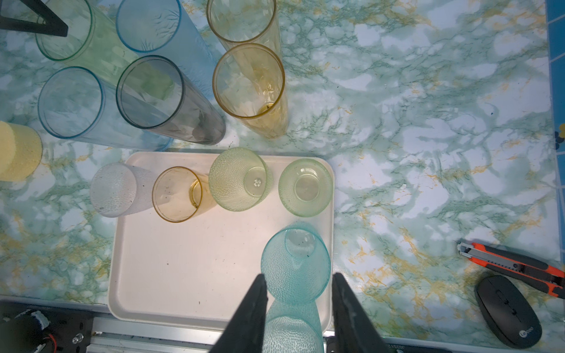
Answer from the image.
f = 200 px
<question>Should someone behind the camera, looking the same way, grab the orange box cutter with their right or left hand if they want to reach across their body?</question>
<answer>left</answer>
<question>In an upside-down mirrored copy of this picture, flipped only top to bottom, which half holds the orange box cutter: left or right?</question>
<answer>right</answer>
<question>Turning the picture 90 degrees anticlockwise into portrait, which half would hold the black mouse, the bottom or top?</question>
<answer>top</answer>
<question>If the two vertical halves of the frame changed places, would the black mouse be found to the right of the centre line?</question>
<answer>no</answer>
